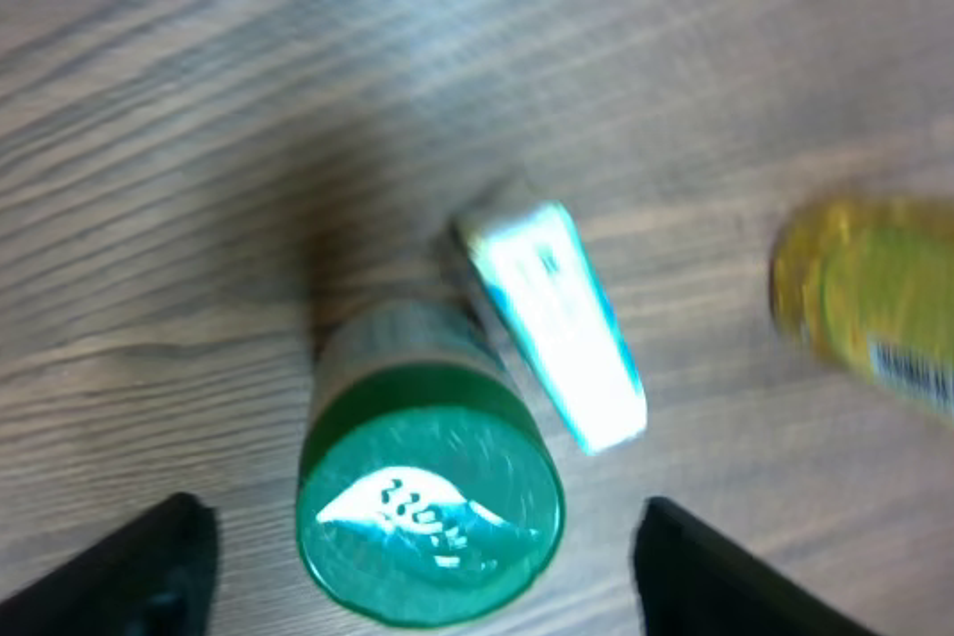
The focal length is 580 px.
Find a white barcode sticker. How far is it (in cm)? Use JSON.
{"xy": [931, 382], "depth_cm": 15.8}
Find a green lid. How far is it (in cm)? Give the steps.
Pixel: (432, 499)
Endpoints: (298, 495), (562, 495)
Apparent span = 562 − 298 = 264 px
Real span ≈ 6.0 cm
Depth = focal length × real span ÷ apparent span = 580 × 6.0 ÷ 264 = 13.2 cm
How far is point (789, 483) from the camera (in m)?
0.247
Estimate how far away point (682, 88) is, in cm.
18.8
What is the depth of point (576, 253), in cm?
15.3
